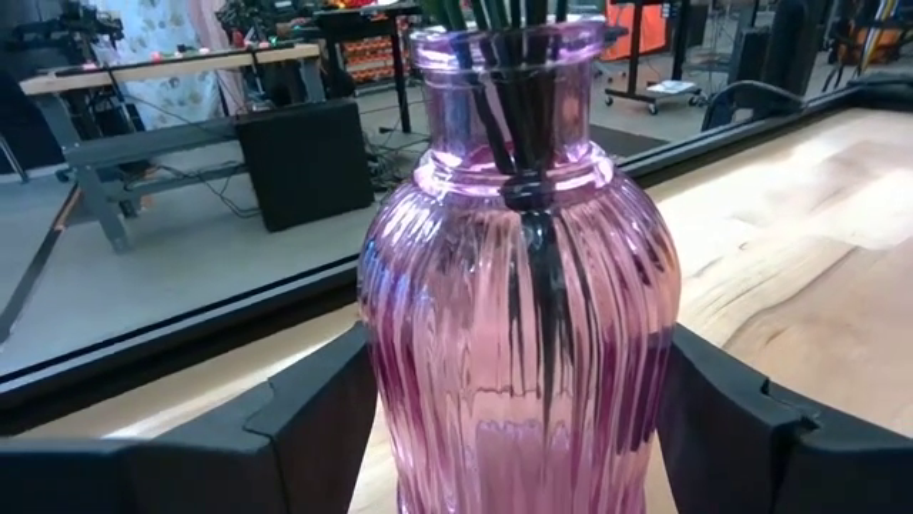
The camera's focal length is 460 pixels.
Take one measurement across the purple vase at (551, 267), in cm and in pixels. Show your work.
Actual span ≈ 5.8 cm
Opposite edges: (360, 267), (678, 267)
Span in the image = 678 − 360 = 318 px
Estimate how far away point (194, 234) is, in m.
2.447
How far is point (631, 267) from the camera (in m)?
0.075
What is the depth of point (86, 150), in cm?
215.0
